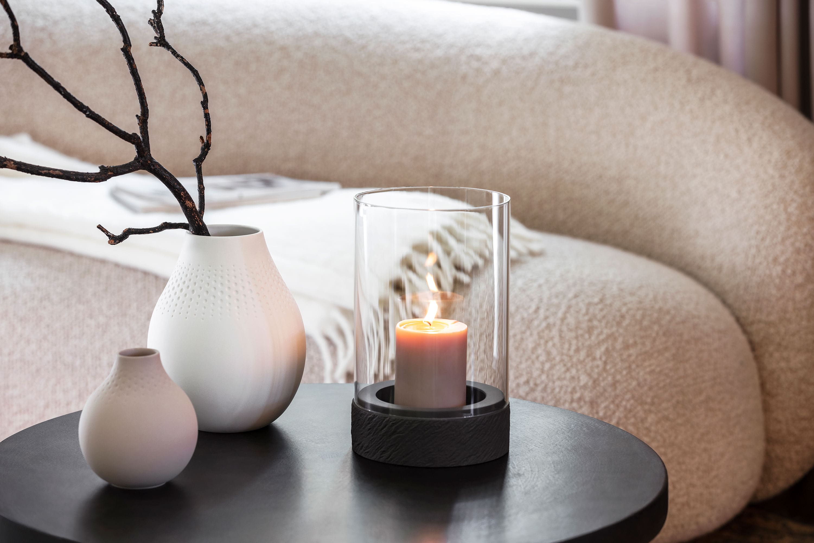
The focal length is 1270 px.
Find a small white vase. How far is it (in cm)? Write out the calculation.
Location: (230, 330)
Endpoints: (214, 224), (246, 430)
Size in the image = √((246 - 214)² + (430 - 224)²) = 208 px
True size ≈ 21.6 cm
Depth = focal length · true size / size in the image = 1270 · 21.6 / 208 = 131.9 cm
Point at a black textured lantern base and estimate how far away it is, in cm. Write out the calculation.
Location: (429, 428)
Endpoints: (351, 428), (507, 430)
Size in the image = √((507 - 351)² + (430 - 428)²) = 156 px
True size ≈ 15.3 cm
Depth = focal length · true size / size in the image = 1270 · 15.3 / 156 = 124.6 cm
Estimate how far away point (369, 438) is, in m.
1.258
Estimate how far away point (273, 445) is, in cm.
130.0
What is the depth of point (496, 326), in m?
1.313
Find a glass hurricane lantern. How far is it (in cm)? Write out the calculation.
Location: (431, 326)
Endpoints: (431, 187), (431, 466)
Size in the image = 466 - 187 = 279 px
True size ≈ 27.9 cm
Depth = focal length · true size / size in the image = 1270 · 27.9 / 279 = 127.0 cm
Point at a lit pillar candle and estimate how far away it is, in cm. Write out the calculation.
Location: (431, 362)
Endpoints: (431, 302), (431, 407)
Size in the image = 407 - 302 = 105 px
True size ≈ 10.3 cm
Depth = focal length · true size / size in the image = 1270 · 10.3 / 105 = 124.6 cm
